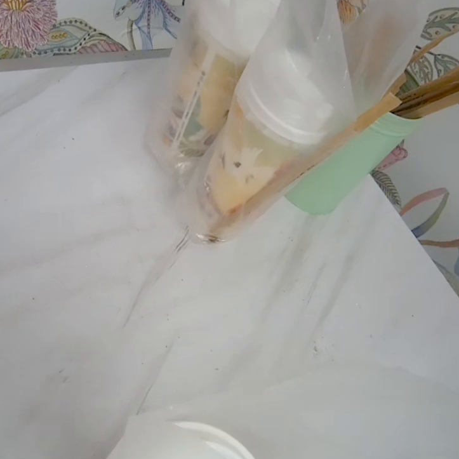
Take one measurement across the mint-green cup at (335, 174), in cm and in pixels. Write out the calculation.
Physical size ~ 14.5 cm
Edge pixels: (301, 209), (396, 115)
Size in the image = sqrt((396 - 301)**2 + (209 - 115)**2) = 134 px
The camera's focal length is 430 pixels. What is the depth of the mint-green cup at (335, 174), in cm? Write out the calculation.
Distance from the camera = focal length * physical size / size in the image = 430 * 14.5 / 134 = 46.5 cm
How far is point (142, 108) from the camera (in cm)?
53.8
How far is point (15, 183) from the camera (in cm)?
43.2
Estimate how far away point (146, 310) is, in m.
0.42
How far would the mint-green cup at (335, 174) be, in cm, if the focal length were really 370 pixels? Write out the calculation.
Distance from the camera = focal length * physical size / size in the image = 370 * 14.5 / 134 = 40.0 cm
